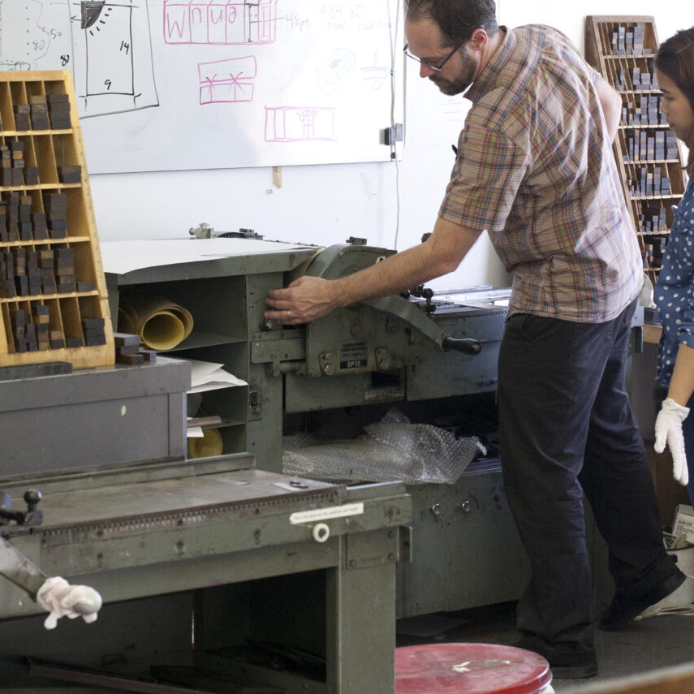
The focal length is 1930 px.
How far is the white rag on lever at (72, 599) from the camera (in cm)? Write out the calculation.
Edge pixels: (35, 600), (102, 600)
True size ≈ 8.1 cm
Apparent size = 102 - 35 = 67 px
Distance from the camera = focal length * true size / apparent size = 1930 * 8.1 / 67 = 233.3 cm
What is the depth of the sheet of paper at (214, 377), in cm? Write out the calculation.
Edge pixels: (191, 379), (246, 380)
True size ≈ 11.5 cm
Apparent size = sqrt((246 - 191)^2 + (380 - 379)^2) = 55 px
Distance from the camera = focal length * true size / apparent size = 1930 * 11.5 / 55 = 403.5 cm
